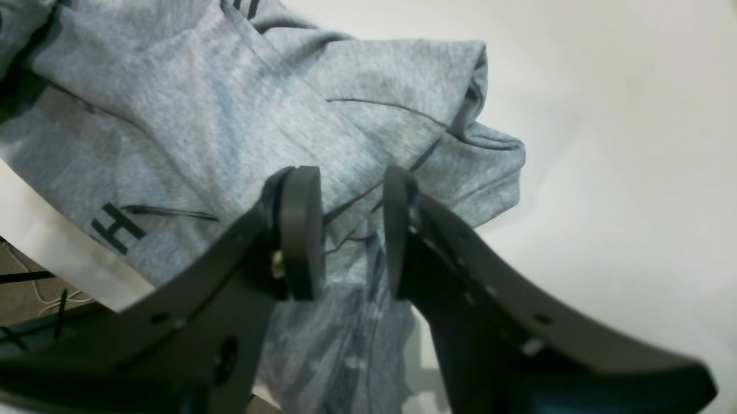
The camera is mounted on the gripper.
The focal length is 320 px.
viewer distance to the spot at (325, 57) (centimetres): 17.2
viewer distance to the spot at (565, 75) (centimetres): 18.3
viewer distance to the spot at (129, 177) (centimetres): 19.4
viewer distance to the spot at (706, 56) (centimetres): 17.8
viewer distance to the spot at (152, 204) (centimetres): 19.0
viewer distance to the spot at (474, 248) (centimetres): 7.4
